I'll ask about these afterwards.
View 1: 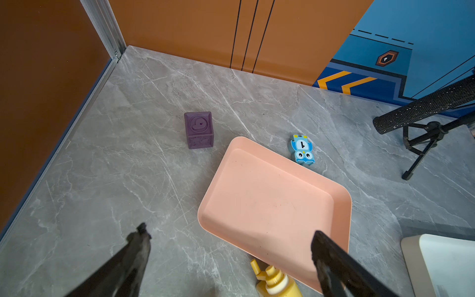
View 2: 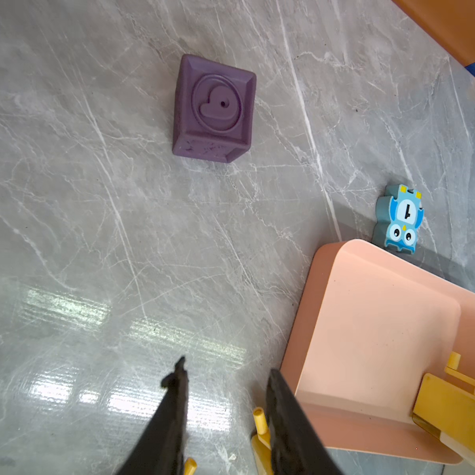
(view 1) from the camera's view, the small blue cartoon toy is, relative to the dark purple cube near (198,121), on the right.
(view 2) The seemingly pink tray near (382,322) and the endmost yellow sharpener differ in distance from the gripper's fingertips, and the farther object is the endmost yellow sharpener.
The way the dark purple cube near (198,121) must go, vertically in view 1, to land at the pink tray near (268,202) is down.
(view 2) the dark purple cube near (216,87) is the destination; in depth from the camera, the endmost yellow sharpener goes closer
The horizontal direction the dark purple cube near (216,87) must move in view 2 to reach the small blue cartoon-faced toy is right.
